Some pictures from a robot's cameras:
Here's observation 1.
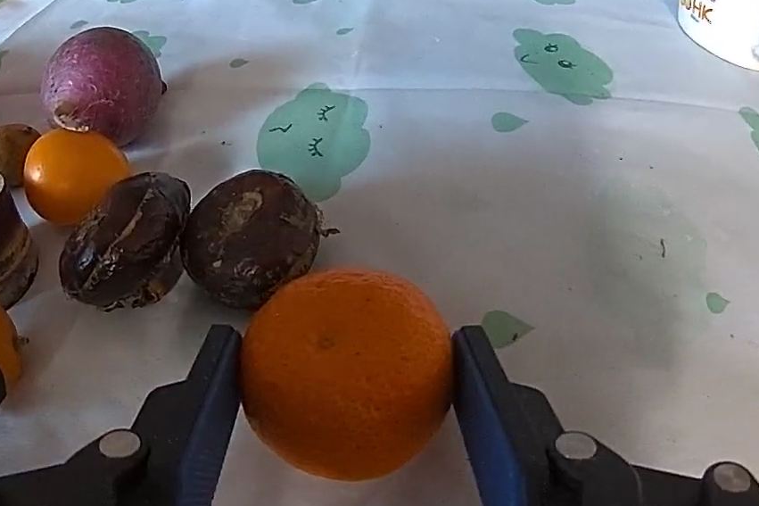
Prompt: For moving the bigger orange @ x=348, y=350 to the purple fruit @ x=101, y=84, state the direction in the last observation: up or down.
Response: up

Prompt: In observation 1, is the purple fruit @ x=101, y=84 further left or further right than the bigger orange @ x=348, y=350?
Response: left

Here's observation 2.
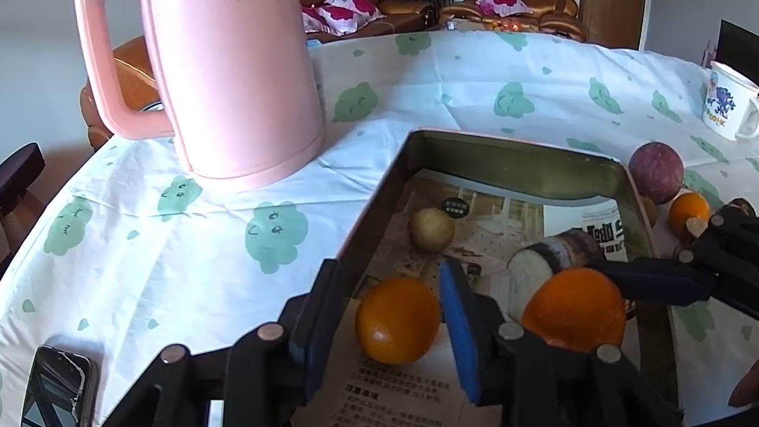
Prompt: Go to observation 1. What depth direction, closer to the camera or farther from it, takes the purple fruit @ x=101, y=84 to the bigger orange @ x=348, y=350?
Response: closer

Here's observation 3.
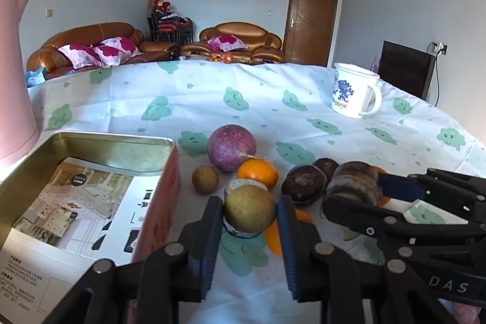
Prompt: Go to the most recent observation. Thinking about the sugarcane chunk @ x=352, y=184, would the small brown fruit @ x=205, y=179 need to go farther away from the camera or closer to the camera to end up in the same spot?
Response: closer

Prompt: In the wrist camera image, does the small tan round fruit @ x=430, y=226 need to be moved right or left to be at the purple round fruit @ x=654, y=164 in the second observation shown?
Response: right

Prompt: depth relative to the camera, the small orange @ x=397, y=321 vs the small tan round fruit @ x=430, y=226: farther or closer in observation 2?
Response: closer

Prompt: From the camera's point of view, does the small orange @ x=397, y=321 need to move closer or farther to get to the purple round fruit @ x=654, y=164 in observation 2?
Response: farther

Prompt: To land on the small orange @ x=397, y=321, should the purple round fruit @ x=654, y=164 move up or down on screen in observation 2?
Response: down

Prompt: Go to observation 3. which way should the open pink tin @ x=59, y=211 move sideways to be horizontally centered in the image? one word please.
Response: right

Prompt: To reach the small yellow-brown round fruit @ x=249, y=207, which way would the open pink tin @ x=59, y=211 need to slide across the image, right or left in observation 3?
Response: right

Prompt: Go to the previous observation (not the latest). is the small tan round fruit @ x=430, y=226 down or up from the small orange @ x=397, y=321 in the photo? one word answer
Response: up

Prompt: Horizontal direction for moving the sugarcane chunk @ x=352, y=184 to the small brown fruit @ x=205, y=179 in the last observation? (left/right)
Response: left

